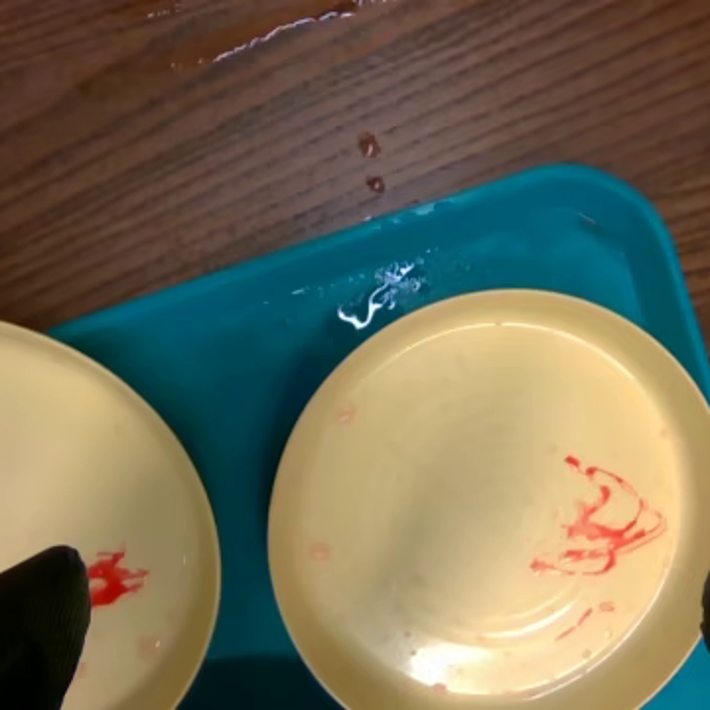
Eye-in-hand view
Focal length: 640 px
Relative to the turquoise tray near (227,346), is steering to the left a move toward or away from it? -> toward
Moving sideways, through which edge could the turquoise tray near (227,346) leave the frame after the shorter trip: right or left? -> left
